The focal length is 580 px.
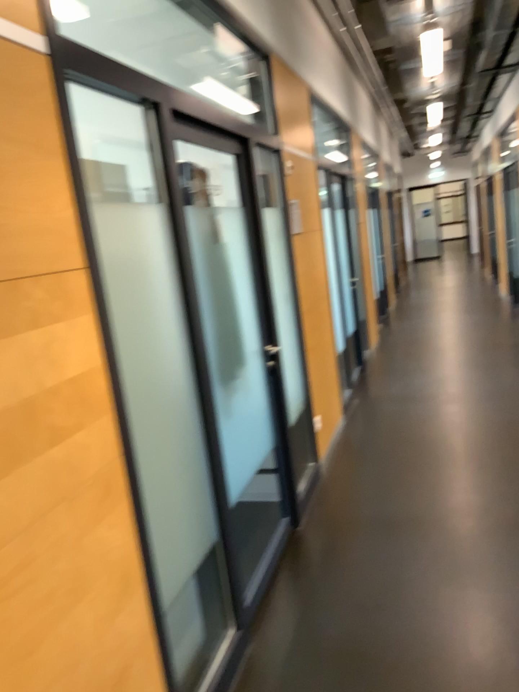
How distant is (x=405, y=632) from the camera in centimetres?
227

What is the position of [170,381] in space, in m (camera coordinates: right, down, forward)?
(-0.29, 0.14, 1.93)

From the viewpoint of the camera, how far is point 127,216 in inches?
69.4

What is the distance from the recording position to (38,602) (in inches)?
47.6

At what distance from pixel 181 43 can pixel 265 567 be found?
3318mm

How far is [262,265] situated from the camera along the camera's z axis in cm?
313

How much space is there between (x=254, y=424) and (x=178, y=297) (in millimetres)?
1173

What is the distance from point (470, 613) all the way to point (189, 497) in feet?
4.14

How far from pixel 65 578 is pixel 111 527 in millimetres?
204

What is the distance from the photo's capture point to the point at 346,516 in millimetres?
3221

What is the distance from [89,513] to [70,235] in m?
0.67

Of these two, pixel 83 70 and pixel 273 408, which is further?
pixel 273 408

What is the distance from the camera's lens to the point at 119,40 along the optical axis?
3.93 meters

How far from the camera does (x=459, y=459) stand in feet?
12.5

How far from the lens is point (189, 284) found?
2080 mm

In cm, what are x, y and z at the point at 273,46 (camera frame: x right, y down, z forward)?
(9, -177, 352)

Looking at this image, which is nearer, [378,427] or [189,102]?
[189,102]

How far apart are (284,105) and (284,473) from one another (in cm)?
224

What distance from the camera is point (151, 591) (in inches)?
66.5

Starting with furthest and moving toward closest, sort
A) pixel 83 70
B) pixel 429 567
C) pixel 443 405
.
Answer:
pixel 443 405
pixel 429 567
pixel 83 70

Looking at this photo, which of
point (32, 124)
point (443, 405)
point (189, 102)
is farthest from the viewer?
point (443, 405)

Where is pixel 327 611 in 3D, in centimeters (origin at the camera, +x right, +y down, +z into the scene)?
(29, 115, 246)

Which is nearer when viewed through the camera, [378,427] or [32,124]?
[32,124]
